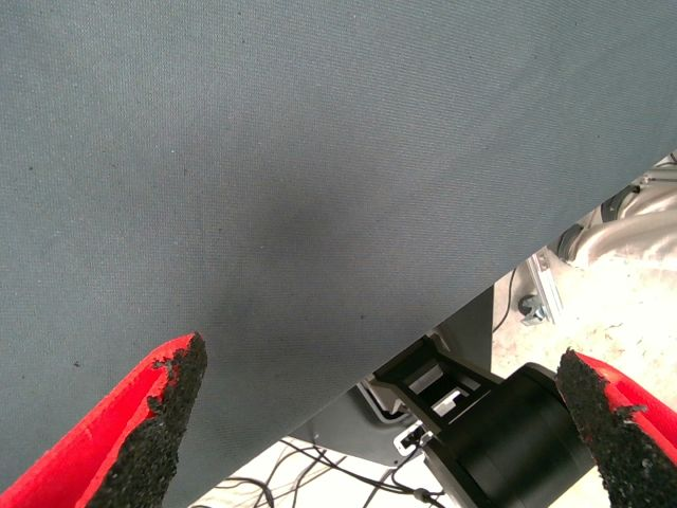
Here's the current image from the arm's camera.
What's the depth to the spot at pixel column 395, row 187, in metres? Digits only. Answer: 0.174
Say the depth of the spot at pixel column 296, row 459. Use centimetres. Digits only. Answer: 107.6
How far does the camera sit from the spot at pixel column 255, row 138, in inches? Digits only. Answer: 6.0
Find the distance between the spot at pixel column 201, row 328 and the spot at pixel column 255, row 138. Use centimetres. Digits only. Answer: 7.6
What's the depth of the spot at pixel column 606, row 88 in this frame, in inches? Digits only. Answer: 7.8
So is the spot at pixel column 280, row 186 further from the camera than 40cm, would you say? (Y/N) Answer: N
